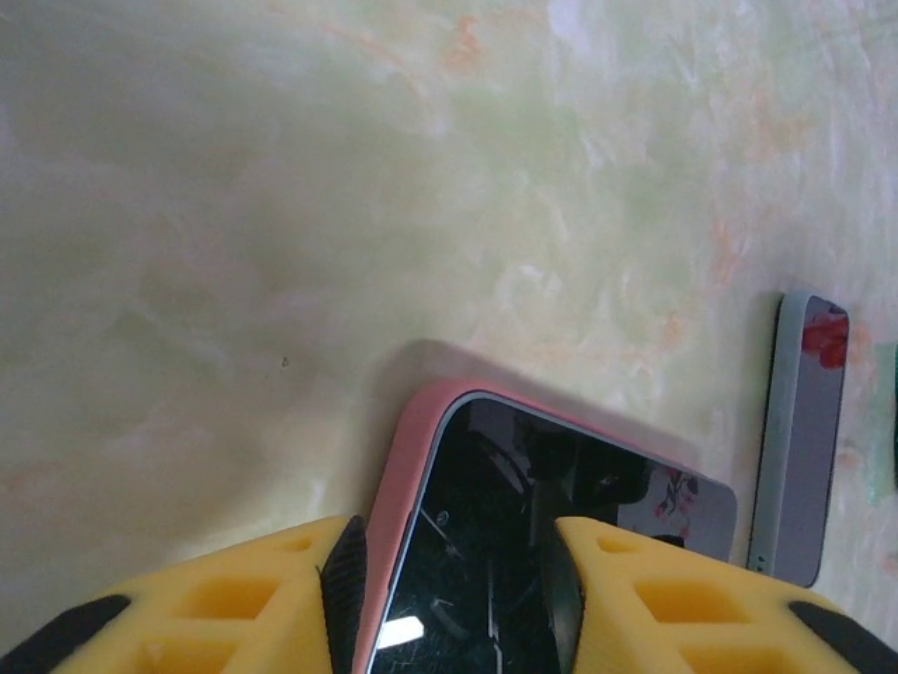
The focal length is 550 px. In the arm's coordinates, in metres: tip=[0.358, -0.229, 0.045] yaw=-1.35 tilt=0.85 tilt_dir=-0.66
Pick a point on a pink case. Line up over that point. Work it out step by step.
Pink case: at (397, 486)
Spot straight below the gripper: (384, 481)
Error right in the image ≈ 0.003 m
Error up in the image ≈ -0.002 m
Image right, in the arm's axes = (cos(yaw), sin(yaw)) = (cos(-1.35), sin(-1.35)) = (0.219, -0.976)
Image up, in the arm's axes = (-sin(yaw), cos(yaw)) = (0.976, 0.219)
Move = error right × image right + error up × image up = 0.003 × (0.219, -0.976) + (-0.002) × (0.976, 0.219) = (-0.001, -0.003) m
Goal = tip + move = (0.358, -0.229) + (-0.001, -0.003) = (0.357, -0.232) m
Length of the move = √((-0.001)² + (-0.003)²) = 0.003 m
Lined up already (within 0.02 m)? 0.003 < 0.02, so yes
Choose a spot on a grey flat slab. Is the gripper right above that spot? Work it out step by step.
Grey flat slab: at (797, 437)
Spot straight below the gripper: (384, 481)
Error right in the image ≈ 0.228 m
Error up in the image ≈ -0.017 m (measured parallel to the ground, though from here the point appears above the landing spot)
Image right, in the arm's axes = (cos(yaw), sin(yaw)) = (cos(-1.35), sin(-1.35)) = (0.219, -0.976)
Image up, in the arm's axes = (-sin(yaw), cos(yaw)) = (0.976, 0.219)
Move = error right × image right + error up × image up = 0.228 × (0.219, -0.976) + (-0.017) × (0.976, 0.219) = (0.033, -0.226) m
Goal = tip + move = (0.358, -0.229) + (0.033, -0.226) = (0.391, -0.455) m
Length of the move = √(0.033² + (-0.226)²) = 0.228 m
Lined up (within 0.02 m)? 0.228 ≥ 0.02, so no
